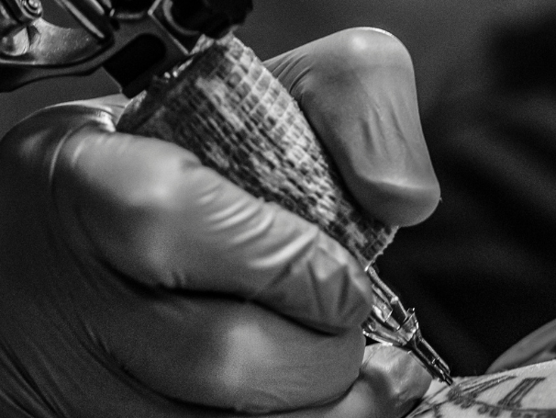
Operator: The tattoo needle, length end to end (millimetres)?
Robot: 34 mm.
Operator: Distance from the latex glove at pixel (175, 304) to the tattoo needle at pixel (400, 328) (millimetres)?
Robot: 74 mm.
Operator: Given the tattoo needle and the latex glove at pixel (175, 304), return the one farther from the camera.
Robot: The tattoo needle.
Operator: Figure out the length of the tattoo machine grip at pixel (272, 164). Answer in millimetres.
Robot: 86 mm.
